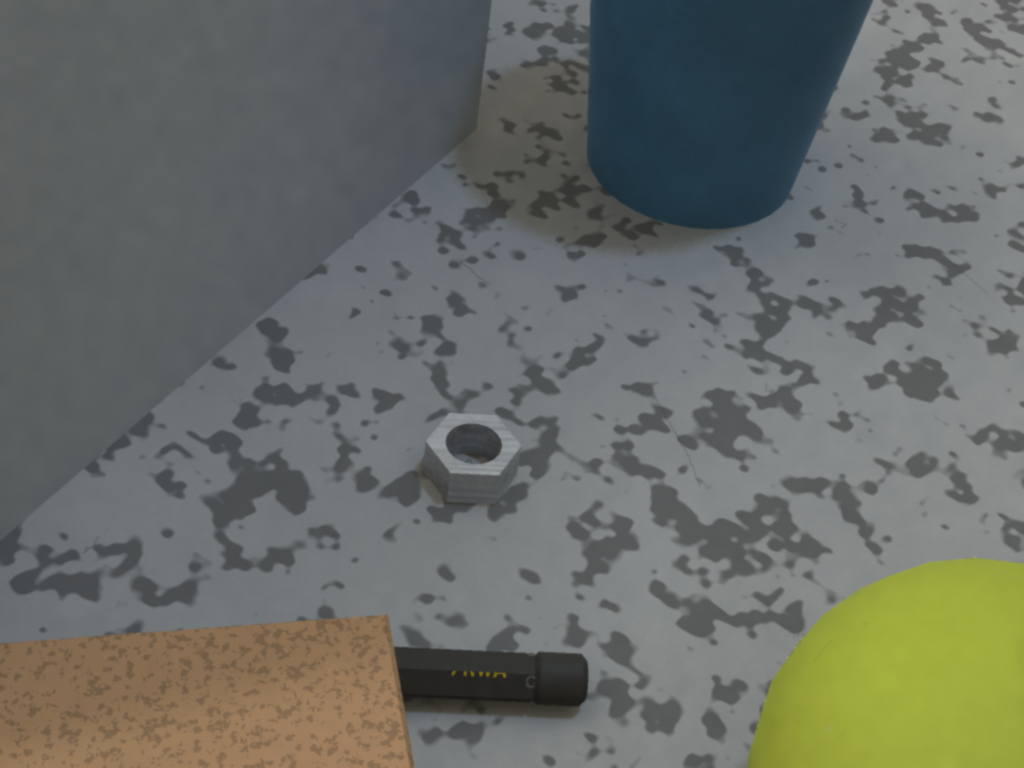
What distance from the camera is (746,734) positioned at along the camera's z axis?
1.103 ft

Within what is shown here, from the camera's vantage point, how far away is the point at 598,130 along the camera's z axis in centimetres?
43.6

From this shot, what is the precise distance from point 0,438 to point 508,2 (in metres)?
0.214

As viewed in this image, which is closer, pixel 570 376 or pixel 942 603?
pixel 942 603

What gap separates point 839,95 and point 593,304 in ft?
0.357

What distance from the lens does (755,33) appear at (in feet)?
1.287

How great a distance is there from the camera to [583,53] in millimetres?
483

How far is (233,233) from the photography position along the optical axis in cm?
37.4

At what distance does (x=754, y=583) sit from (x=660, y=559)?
0.060ft

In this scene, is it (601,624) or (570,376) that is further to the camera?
(570,376)

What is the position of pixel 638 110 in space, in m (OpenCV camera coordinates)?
(0.028, -0.060, 0.418)

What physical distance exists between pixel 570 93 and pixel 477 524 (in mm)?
145

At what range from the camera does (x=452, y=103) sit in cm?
43.6

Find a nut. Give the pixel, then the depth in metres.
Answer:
(476, 441), 0.375 metres

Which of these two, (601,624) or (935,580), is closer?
(935,580)

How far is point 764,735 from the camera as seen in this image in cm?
28.8

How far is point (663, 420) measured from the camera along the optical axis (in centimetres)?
39.1

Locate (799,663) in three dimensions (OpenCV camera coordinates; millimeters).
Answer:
(43, 42, 288)
